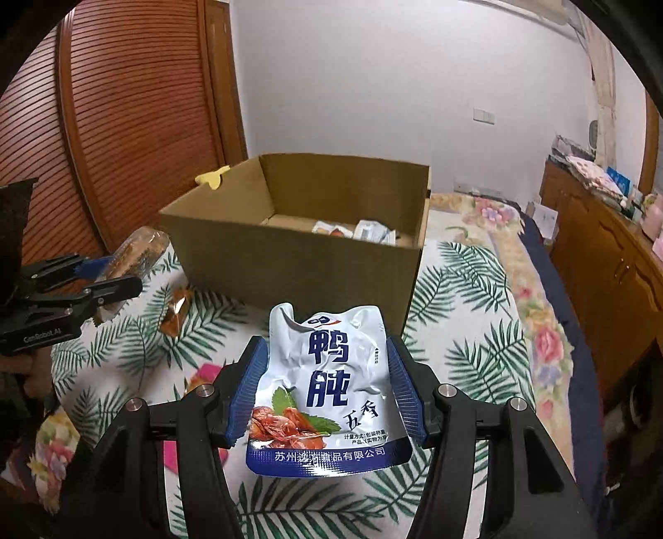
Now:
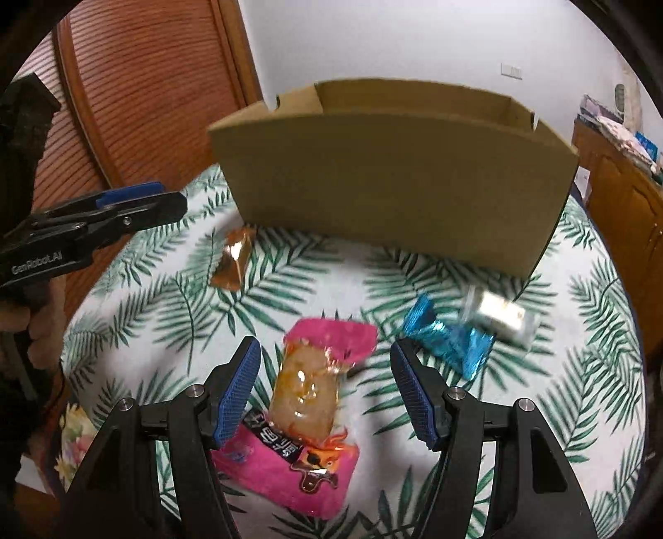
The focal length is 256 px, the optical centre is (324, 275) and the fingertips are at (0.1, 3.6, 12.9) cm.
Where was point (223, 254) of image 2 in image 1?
[168, 308]
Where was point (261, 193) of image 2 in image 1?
[197, 264]
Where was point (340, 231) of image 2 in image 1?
[254, 297]
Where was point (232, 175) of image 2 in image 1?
[179, 248]
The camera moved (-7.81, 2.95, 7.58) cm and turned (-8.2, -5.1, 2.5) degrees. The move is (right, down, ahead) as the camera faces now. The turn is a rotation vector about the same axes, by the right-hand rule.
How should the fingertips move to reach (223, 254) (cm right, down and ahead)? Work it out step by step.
Match in image 1: (168, 308)
Lens distortion: too large to triangulate
Depth by eye ≈ 22.9 cm
Right of the camera ≈ -9.6 cm
Down from the camera ≈ -2.0 cm
From the fingertips = (right, down, depth) - fingertips = (-9.6, -2.0, 22.9) - (0.1, 3.6, 12.9) = (-9.7, -5.6, 10.0) cm
Would the fingertips close on that exact spot? no
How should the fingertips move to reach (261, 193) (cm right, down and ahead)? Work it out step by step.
Match in image 1: (197, 264)
Lens distortion: too large to triangulate
Depth by eye ≈ 23.6 cm
Right of the camera ≈ -6.2 cm
Down from the camera ≈ -8.1 cm
From the fingertips = (right, down, depth) - fingertips = (-6.2, -8.1, 23.6) - (0.1, 3.6, 12.9) = (-6.3, -11.7, 10.7) cm
Would the fingertips close on that exact spot? no
